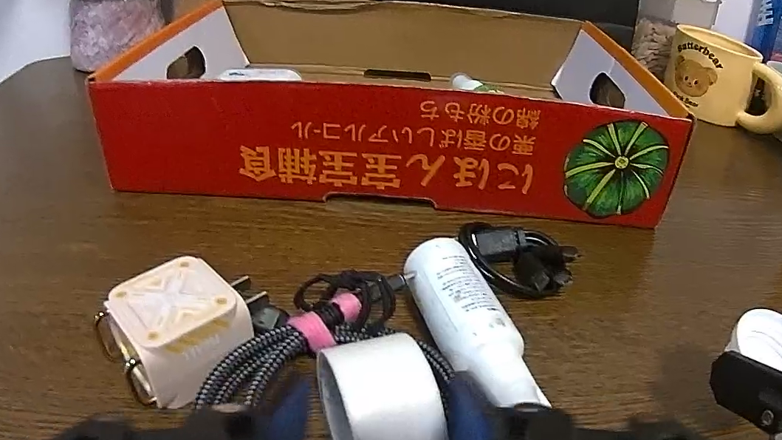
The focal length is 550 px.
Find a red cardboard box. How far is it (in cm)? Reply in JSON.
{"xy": [374, 122], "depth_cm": 26.7}
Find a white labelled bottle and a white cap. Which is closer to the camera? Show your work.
White labelled bottle: pixel (472, 329), depth ≈ 19.0 cm
White cap: pixel (763, 336), depth ≈ 16.2 cm
Comparison: 16.2 < 19.0
Closer to the camera: white cap
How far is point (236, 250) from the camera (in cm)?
26.4
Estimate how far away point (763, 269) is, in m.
0.268
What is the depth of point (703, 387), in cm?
20.0
